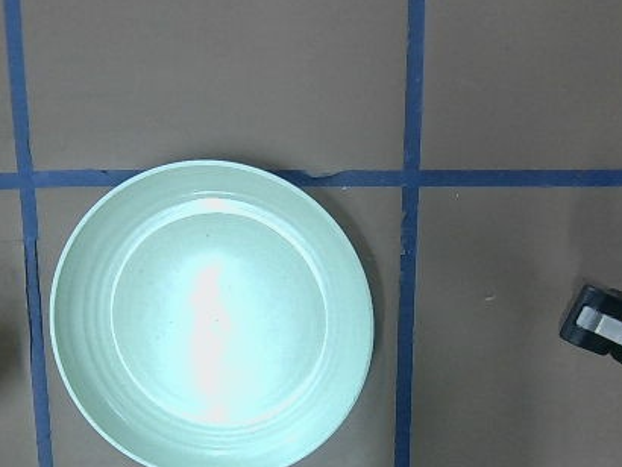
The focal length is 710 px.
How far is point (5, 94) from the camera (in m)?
0.430
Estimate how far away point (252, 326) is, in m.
0.443
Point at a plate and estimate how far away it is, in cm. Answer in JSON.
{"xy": [214, 314], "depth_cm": 44.2}
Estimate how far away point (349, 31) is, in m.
0.412
